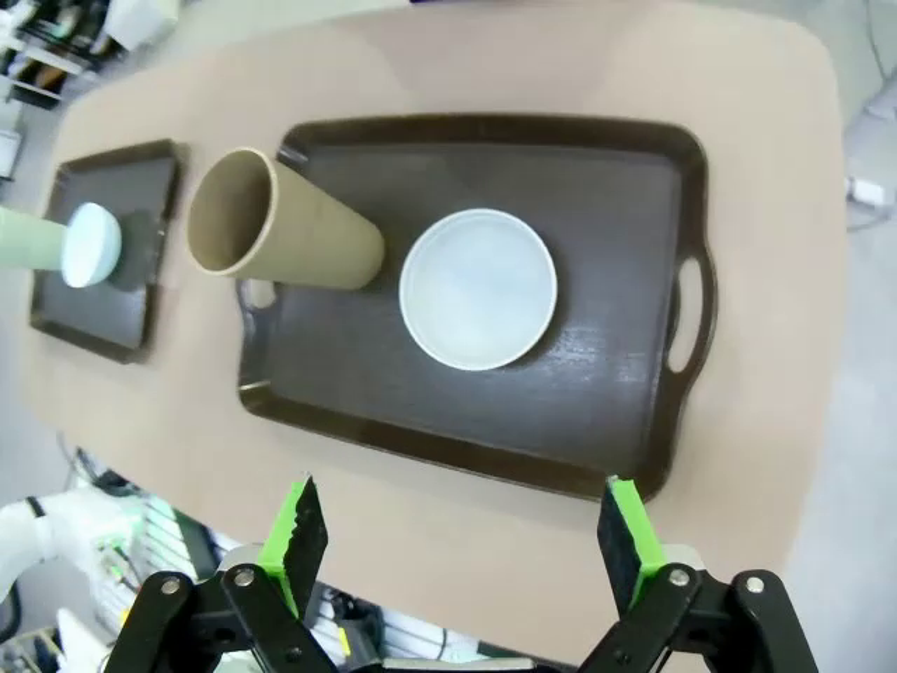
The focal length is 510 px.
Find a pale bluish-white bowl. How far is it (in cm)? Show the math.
Position in the image: (480, 288)
Edges: (398, 289), (557, 289)
Span in the image = 557 - 398 = 159 px
Real span: about 11.6 cm
Depth = focal length * real span / span in the image = 510 * 11.6 / 159 = 37.2 cm
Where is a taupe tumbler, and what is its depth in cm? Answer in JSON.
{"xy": [282, 226], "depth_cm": 29.4}
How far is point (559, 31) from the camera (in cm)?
39.1
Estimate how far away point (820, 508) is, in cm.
102.2
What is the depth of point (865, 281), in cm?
98.9
